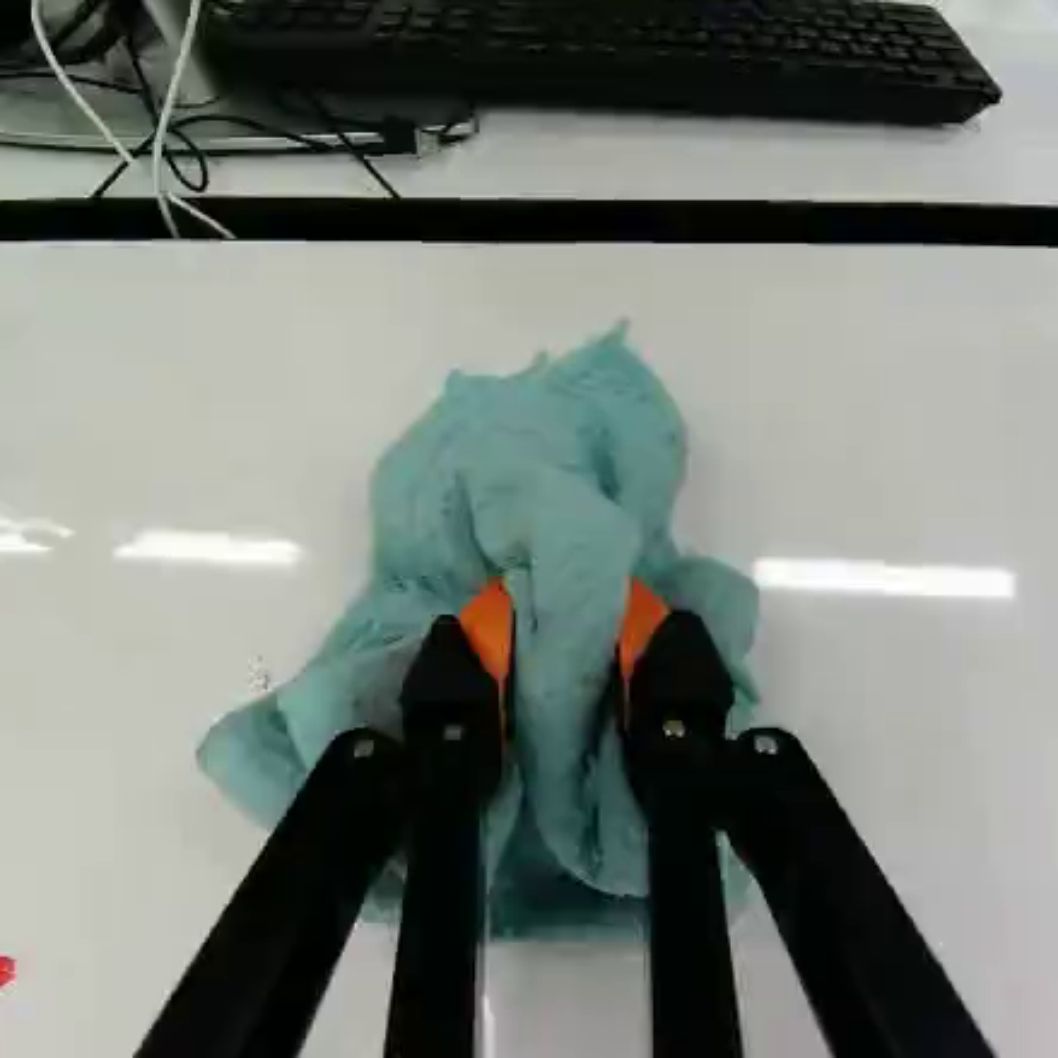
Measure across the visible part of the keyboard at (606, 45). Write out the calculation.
Real size ≈ 42.7 cm
Edges: (211, 27), (976, 62)
Size in pixels = √((976 − 211)² + (62 − 27)²) = 766 px
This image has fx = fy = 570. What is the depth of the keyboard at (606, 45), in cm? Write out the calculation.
Depth = focal length × real size ÷ size in pixels = 570 × 42.7 ÷ 766 = 31.8 cm
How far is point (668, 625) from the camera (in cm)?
14.3
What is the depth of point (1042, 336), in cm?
26.6
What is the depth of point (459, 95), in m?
0.323
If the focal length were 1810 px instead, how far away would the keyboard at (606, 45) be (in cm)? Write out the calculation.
Depth = focal length × real size ÷ size in pixels = 1810 × 42.7 ÷ 766 = 100.9 cm
